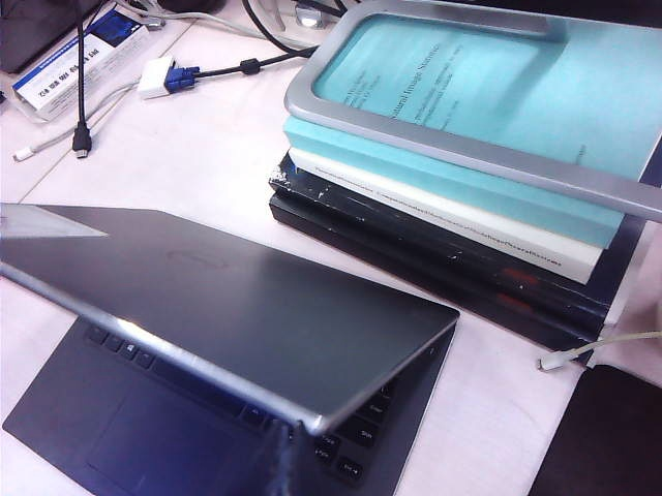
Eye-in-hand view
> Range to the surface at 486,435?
Looks like 0.317 m.
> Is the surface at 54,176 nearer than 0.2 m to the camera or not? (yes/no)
No
